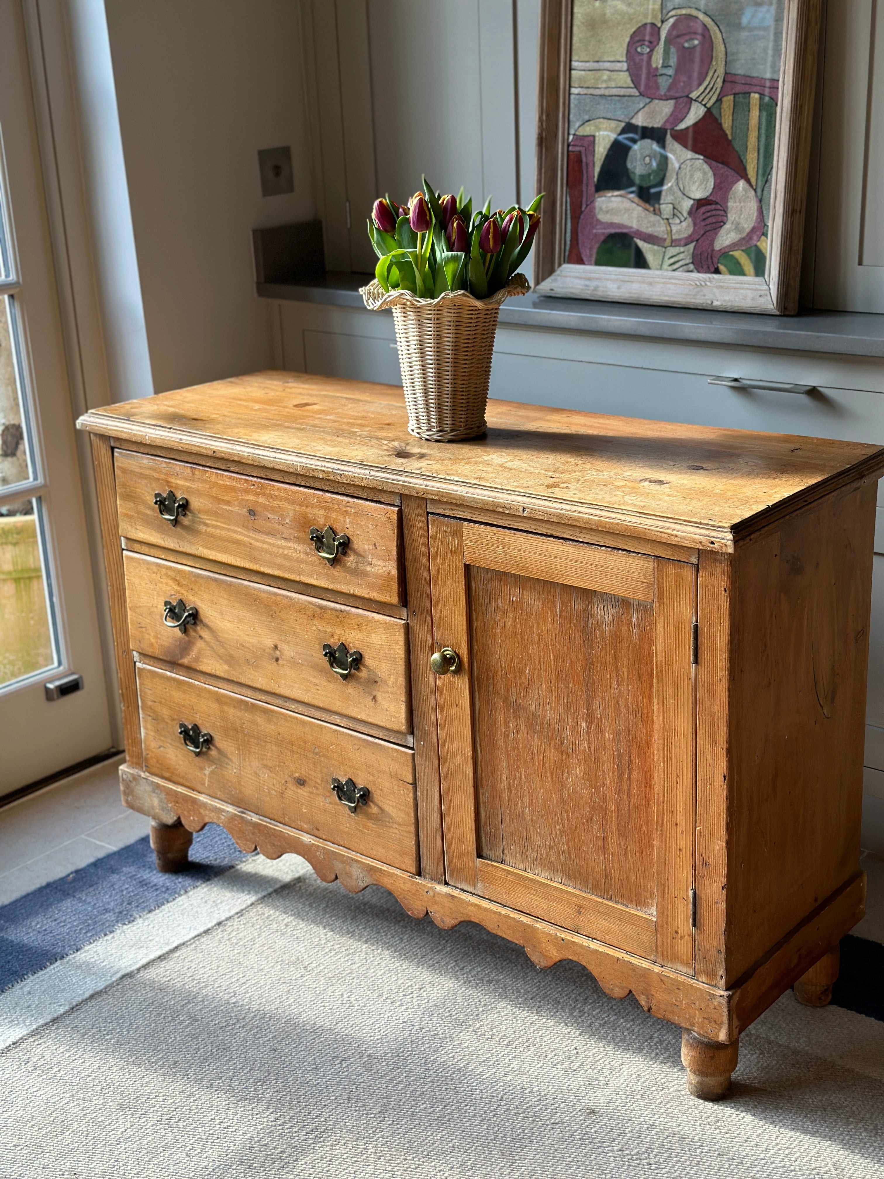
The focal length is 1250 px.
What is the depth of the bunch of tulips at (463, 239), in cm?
175.0
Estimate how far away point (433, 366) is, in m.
1.802
